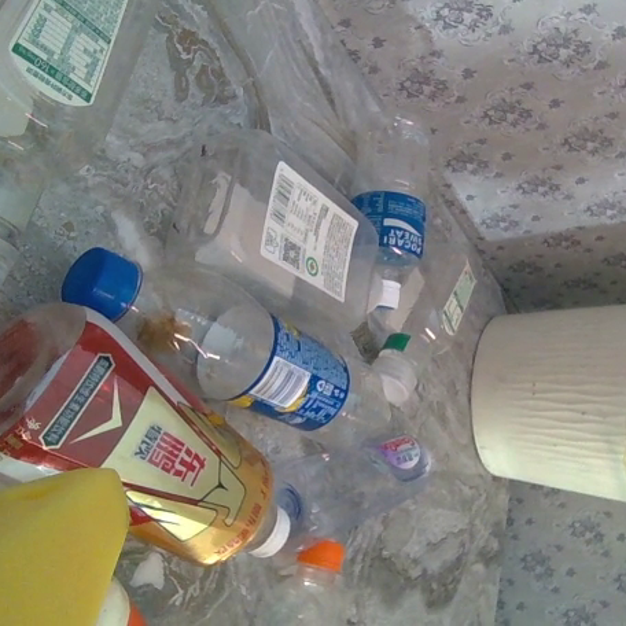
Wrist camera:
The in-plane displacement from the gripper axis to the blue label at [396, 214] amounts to 0.7 cm to the right and 5.1 cm down.
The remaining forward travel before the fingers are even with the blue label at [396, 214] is 33.7 cm.
